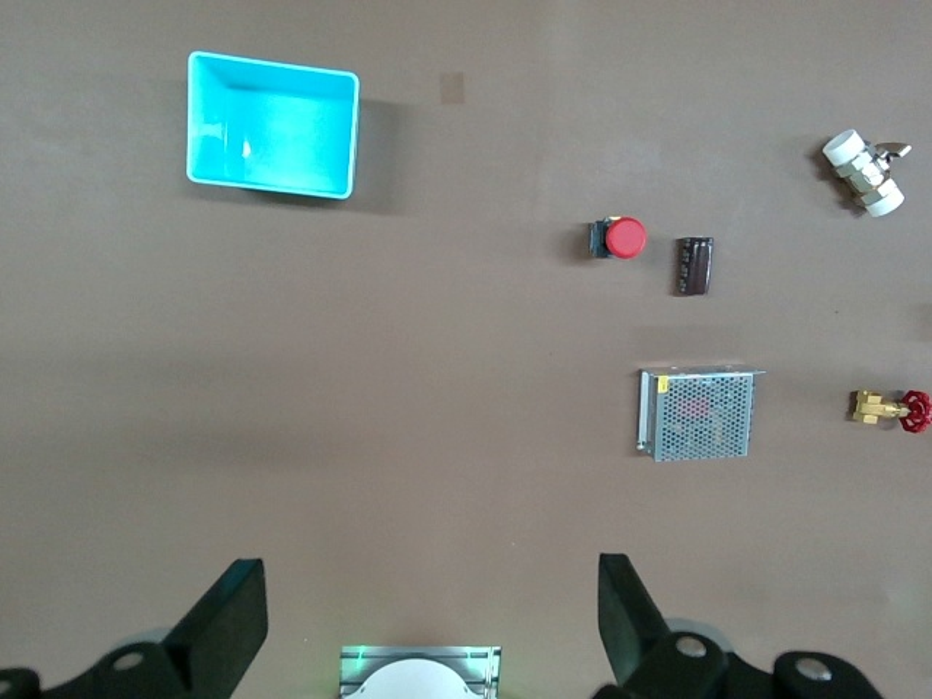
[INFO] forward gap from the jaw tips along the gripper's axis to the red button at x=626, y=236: 380 mm
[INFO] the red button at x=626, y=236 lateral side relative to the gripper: Right
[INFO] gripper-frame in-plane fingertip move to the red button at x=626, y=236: 157 mm to the right; 142 mm up
